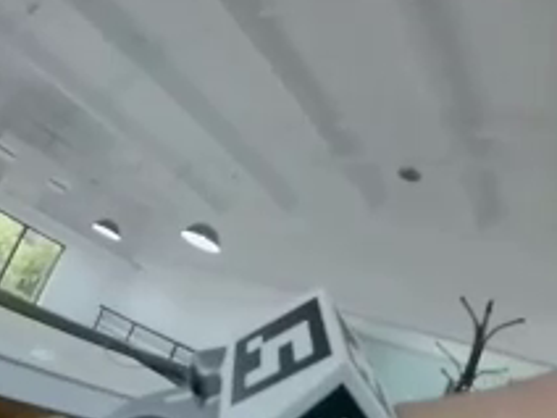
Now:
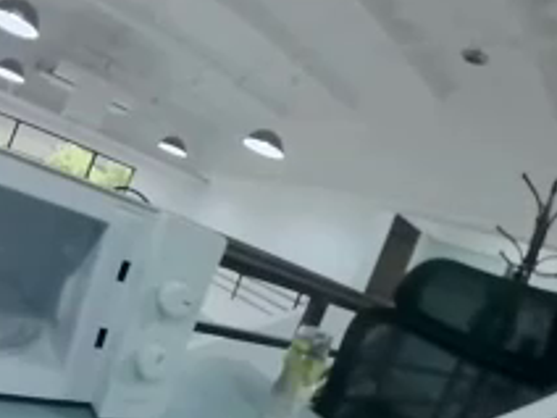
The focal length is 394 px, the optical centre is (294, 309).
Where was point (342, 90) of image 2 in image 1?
[280, 192]
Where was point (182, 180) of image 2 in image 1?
[113, 263]
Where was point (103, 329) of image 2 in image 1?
out of view
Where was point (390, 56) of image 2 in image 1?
[327, 165]
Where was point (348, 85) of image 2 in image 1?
[285, 187]
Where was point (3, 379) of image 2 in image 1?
out of view
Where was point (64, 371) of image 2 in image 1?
out of view
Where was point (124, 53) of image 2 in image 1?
[71, 133]
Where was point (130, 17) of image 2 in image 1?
[82, 99]
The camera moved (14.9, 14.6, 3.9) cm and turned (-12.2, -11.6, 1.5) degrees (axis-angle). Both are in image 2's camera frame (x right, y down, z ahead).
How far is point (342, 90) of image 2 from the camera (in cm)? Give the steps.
Match in image 1: (280, 192)
Lens distortion: too large to triangulate
Depth ≈ 482.4 cm
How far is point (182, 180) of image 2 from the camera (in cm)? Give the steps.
Match in image 1: (113, 263)
Lens distortion: too large to triangulate
Depth ≈ 646.9 cm
